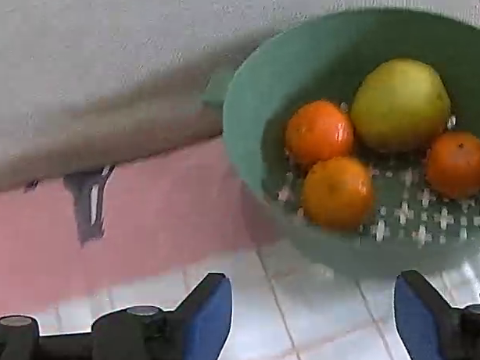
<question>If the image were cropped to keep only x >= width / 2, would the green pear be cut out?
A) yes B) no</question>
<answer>B)</answer>
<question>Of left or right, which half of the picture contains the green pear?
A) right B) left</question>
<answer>A)</answer>
